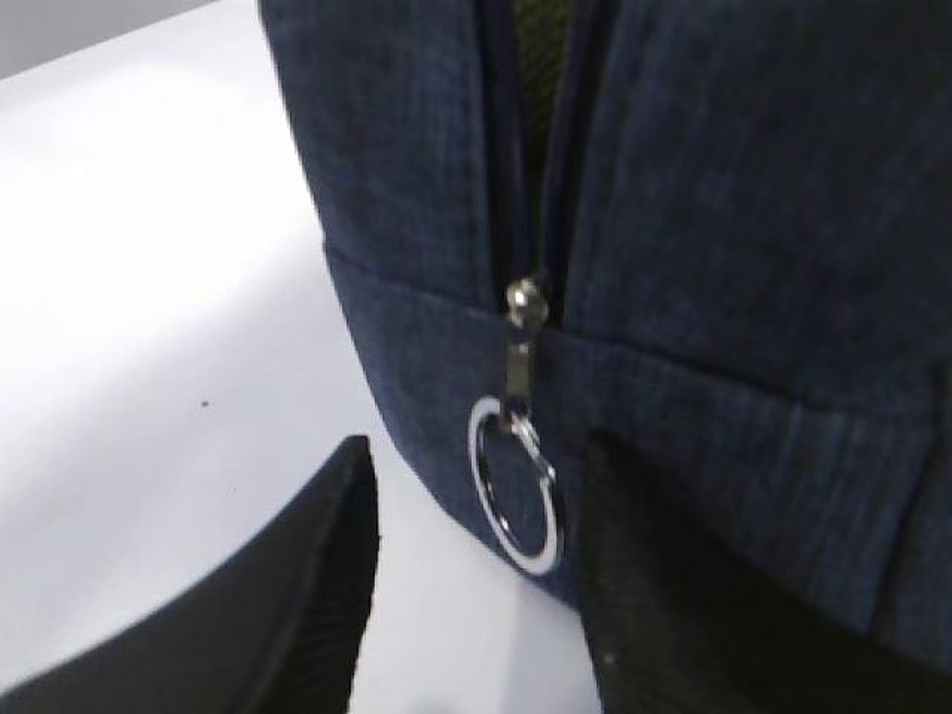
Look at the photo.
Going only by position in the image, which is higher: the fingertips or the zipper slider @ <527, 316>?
The zipper slider @ <527, 316>.
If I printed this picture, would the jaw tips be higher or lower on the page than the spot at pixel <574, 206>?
Lower.
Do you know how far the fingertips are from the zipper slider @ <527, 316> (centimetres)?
3.3 centimetres.
